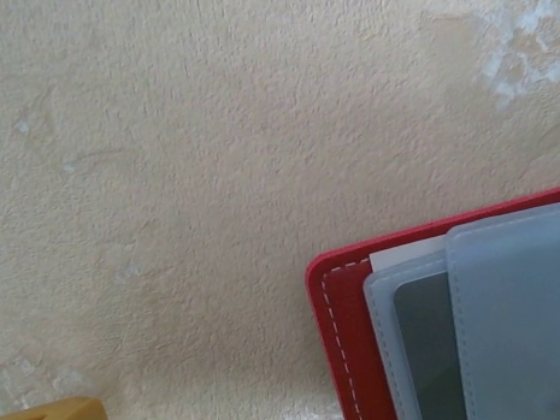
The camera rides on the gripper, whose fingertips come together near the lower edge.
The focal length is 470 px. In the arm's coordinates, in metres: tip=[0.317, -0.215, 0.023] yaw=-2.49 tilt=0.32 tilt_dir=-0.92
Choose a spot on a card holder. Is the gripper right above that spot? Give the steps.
Card holder: at (543, 323)
Where the gripper would land: (335, 400)
Gap right in the picture ~ 0.041 m
Gap up in the picture ~ 0.018 m
Picture right, in the arm's axes = (cos(yaw), sin(yaw)) = (cos(-2.49), sin(-2.49)) = (-0.795, -0.606)
Picture up, in the arm's axes = (-sin(yaw), cos(yaw)) = (0.606, -0.795)
Move = gap right * picture right + gap up * picture up = 0.041 * (-0.795, -0.606) + 0.018 * (0.606, -0.795) = (-0.022, -0.039) m
Goal = tip + move = (0.317, -0.215) + (-0.022, -0.039) = (0.295, -0.254) m
Length of the move = sqrt((-0.022)**2 + (-0.039)**2) = 0.045 m
Lined up (within 0.02 m)? 0.045 >= 0.02, so no
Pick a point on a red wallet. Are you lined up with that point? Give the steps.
Red wallet: at (337, 273)
Where the gripper would land: (335, 400)
Gap right in the picture ~ 0.001 m
Gap up in the picture ~ 0.027 m
Picture right, in the arm's axes = (cos(yaw), sin(yaw)) = (cos(-2.49), sin(-2.49)) = (-0.795, -0.606)
Picture up, in the arm's axes = (-sin(yaw), cos(yaw)) = (0.606, -0.795)
Move = gap right * picture right + gap up * picture up = 0.001 * (-0.795, -0.606) + 0.027 * (0.606, -0.795) = (0.016, -0.022) m
Goal = tip + move = (0.317, -0.215) + (0.016, -0.022) = (0.333, -0.237) m
Length of the move = sqrt(0.016**2 + (-0.022)**2) = 0.027 m
Lined up (within 0.02 m)? 0.027 >= 0.02, so no
